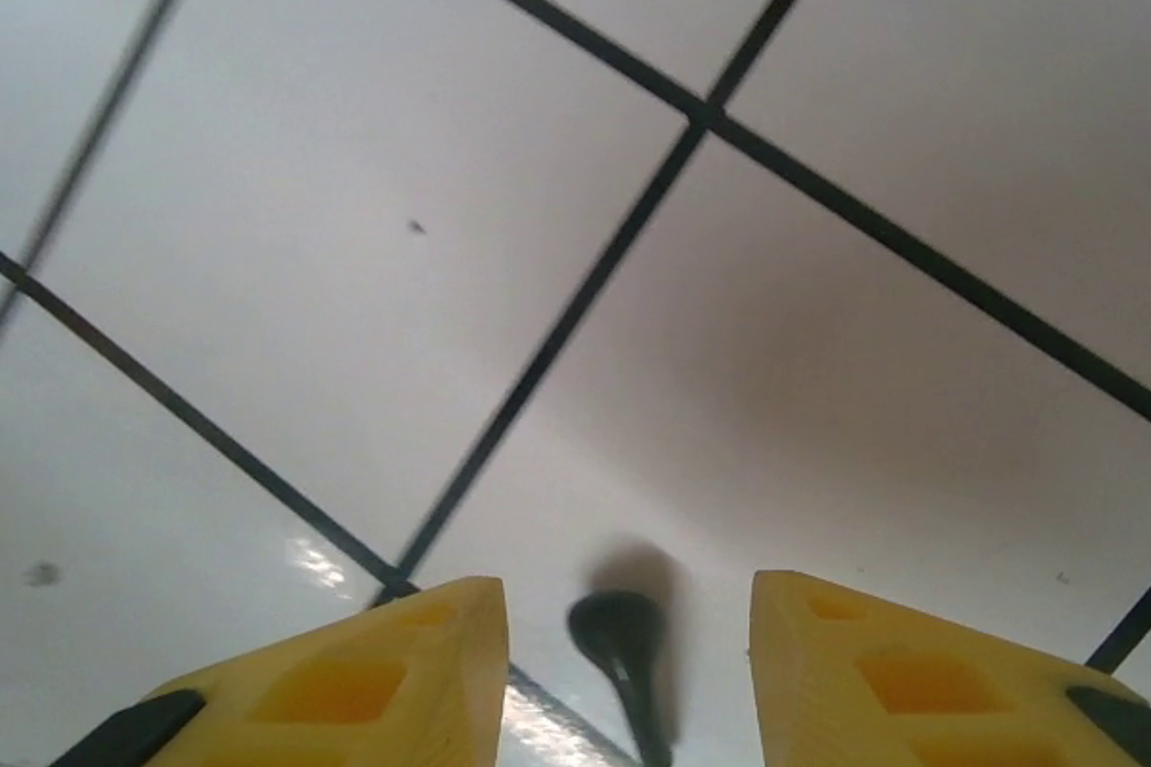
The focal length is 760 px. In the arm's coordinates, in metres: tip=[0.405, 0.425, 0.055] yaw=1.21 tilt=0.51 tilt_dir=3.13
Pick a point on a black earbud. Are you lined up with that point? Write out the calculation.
Black earbud: pixel (618, 628)
Going straight down, the gripper lands at: (666, 540)
Error right in the picture ≈ -0.007 m
Error up in the picture ≈ -0.012 m
Picture right, in the arm's axes = (cos(yaw), sin(yaw)) = (cos(1.21), sin(1.21)) = (0.353, 0.936)
Picture up, in the arm's axes = (-sin(yaw), cos(yaw)) = (-0.936, 0.353)
Move = error right × picture right + error up × picture up = -0.007 × (0.353, 0.936) + (-0.012) × (-0.936, 0.353) = (0.009, -0.011) m
Goal = tip + move = (0.405, 0.425) + (0.009, -0.011) = (0.414, 0.414) m
Length of the move = √(0.009² + (-0.011)²) = 0.014 m
Lined up (within 0.02 m)? 0.014 < 0.02, so yes
